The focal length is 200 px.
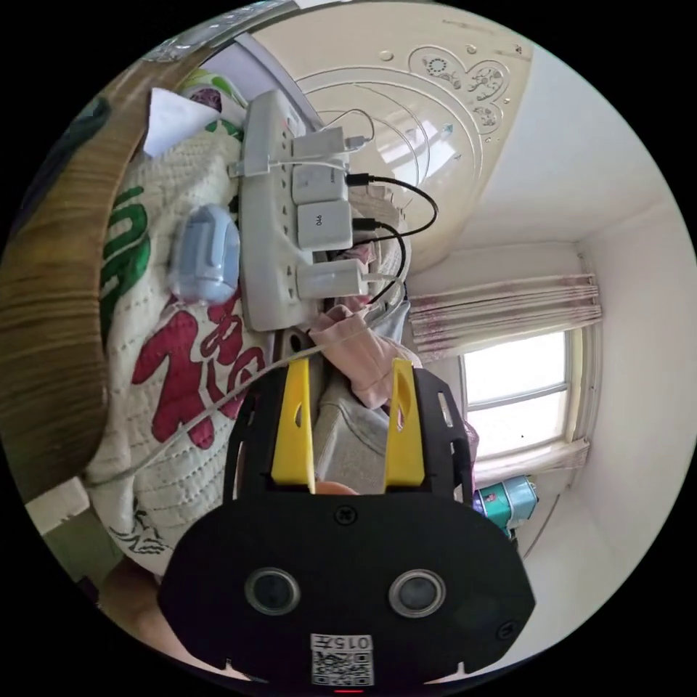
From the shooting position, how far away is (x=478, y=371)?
2489 millimetres

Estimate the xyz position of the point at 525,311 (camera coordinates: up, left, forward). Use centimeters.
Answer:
(58.7, -227.8, 204.5)

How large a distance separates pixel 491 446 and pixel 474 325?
6.157 feet

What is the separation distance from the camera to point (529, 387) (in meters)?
2.328

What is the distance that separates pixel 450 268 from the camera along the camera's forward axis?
2.379m

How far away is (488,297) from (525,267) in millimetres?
809

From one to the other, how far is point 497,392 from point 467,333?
3.413 ft

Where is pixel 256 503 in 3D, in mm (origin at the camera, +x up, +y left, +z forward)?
(-43, 27, 47)

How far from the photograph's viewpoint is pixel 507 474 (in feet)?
6.715

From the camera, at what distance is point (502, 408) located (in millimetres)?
2454

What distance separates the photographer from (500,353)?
94.32 inches

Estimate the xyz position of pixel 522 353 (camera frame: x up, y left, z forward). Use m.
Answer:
(0.044, -2.457, 2.311)

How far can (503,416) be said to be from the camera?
8.037 ft

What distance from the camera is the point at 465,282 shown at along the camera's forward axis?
2.323 meters

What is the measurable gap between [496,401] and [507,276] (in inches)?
68.09

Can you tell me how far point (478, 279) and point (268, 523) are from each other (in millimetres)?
2994

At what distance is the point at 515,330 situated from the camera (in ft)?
6.965

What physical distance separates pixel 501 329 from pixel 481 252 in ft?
3.574
